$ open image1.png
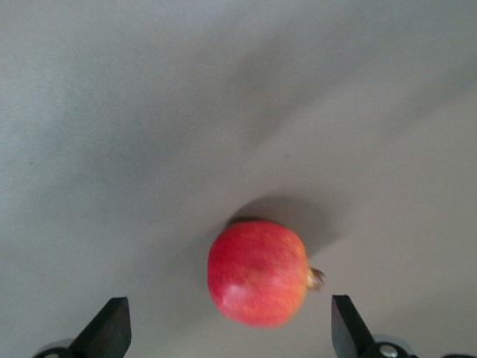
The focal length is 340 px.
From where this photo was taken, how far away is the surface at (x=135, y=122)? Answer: 233 millimeters
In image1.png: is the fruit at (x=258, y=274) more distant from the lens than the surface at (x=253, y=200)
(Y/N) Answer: N
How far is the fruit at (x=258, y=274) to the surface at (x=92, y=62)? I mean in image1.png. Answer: 169 millimeters
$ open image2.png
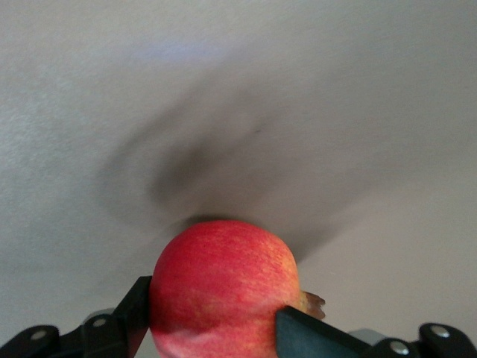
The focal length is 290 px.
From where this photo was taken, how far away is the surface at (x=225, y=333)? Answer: 113 millimeters
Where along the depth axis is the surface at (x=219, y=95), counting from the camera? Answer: 136 millimeters
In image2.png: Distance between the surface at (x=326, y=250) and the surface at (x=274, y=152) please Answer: 82 millimeters
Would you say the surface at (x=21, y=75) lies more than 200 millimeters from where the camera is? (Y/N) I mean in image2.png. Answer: N
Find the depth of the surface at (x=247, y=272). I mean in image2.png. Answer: 121 millimeters
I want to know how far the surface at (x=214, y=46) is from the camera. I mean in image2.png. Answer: 126 millimeters
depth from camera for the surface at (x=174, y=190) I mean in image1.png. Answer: 260 millimeters
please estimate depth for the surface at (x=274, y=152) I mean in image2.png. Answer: 154 millimeters
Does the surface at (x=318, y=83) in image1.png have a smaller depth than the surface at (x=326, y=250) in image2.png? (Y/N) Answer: N
